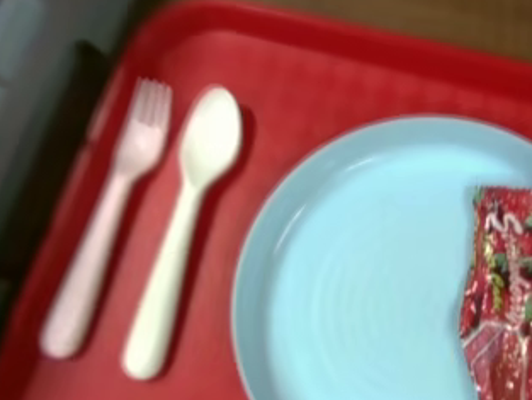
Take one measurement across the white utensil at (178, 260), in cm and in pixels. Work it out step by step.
Actual span ~ 15.9 cm
Edges: (146, 378), (225, 89)
Span in pixels = sqrt((225 - 146)**2 + (378 - 89)**2) = 300 px
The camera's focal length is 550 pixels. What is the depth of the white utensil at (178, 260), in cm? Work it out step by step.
Depth = focal length * actual span / span in pixels = 550 * 15.9 / 300 = 29.1 cm
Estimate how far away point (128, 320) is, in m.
0.296
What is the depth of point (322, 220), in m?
0.288
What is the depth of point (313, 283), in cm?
28.3
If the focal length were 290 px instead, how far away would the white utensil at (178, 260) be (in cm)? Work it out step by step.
Depth = focal length * actual span / span in pixels = 290 * 15.9 / 300 = 15.4 cm
